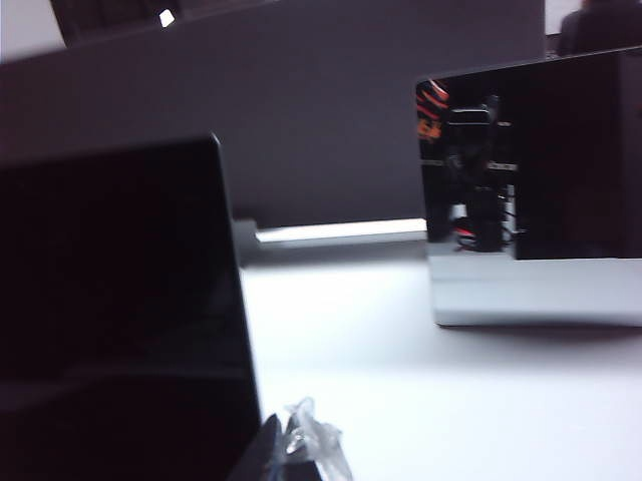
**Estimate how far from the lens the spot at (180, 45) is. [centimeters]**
Roughly 67.4 cm.

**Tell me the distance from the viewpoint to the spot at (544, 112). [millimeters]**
That's 377 mm.

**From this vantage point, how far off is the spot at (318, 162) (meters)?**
Looks like 0.693 m.

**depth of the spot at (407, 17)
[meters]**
Depth: 0.590 m.

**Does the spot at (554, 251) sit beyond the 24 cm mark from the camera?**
yes

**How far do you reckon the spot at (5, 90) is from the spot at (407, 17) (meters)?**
~0.675 m

